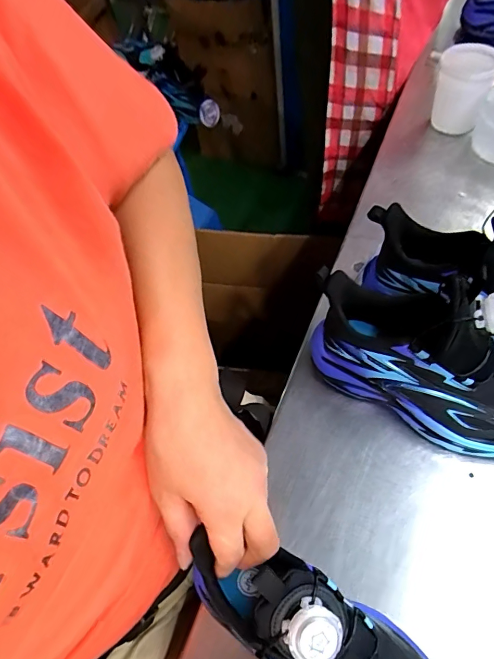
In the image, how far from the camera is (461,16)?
2.596ft

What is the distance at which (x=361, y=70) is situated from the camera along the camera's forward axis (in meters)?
0.711

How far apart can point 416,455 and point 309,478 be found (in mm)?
101

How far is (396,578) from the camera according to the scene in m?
0.299

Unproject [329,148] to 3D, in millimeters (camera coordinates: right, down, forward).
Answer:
(153, -316, 799)

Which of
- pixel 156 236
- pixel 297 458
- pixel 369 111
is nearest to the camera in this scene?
pixel 156 236

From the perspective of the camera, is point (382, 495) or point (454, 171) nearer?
point (382, 495)

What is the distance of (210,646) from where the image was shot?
0.346m

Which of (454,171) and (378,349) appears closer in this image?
(378,349)

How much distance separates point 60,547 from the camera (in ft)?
0.598

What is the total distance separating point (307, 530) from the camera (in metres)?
0.331

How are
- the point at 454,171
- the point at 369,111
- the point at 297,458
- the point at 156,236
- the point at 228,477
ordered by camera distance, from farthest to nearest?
the point at 369,111
the point at 454,171
the point at 297,458
the point at 156,236
the point at 228,477

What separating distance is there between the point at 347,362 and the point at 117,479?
0.225 m

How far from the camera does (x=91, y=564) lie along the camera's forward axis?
0.223 m

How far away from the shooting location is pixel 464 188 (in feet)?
1.841

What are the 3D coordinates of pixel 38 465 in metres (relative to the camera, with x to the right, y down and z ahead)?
(-0.084, 0.057, 0.170)

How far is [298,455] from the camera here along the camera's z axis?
374mm

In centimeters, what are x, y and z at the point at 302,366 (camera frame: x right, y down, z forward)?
(5.9, 4.1, 42.5)

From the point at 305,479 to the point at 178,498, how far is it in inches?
5.87

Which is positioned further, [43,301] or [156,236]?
[156,236]

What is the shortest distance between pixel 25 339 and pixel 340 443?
0.288 m

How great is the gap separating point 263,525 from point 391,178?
1.712ft

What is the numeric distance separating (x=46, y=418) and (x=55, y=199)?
92 mm
